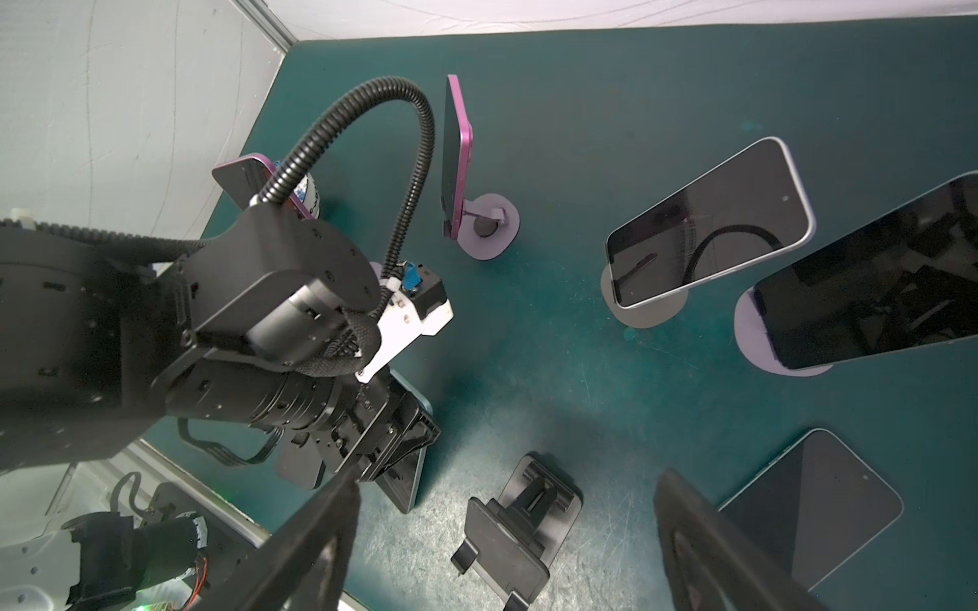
The end effector points straight at the black folding phone stand seen at column 517, row 529 after shifting 0in right and 6in down.
Measured from the camera, the black folding phone stand seen at column 517, row 529 is 10in away.
